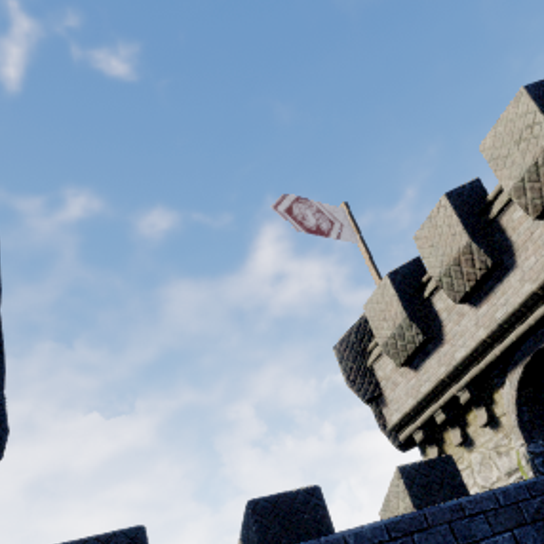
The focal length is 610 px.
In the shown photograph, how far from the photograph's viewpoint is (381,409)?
15048mm

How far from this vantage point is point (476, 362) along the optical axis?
12090 millimetres

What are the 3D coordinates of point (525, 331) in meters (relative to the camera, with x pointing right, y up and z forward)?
(4.76, -1.15, 10.90)

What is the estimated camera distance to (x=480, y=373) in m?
12.0

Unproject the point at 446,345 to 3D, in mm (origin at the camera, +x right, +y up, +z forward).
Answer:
(3809, -1636, 12783)

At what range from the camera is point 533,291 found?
34.6 feet

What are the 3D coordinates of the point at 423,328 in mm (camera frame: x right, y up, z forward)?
(3382, -1294, 13111)

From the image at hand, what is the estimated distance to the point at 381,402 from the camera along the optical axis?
49.4 ft

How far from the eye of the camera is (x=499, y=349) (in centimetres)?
1145

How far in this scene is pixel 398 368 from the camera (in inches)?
566

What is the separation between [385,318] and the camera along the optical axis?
13.9 m

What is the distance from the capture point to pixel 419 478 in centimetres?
1084
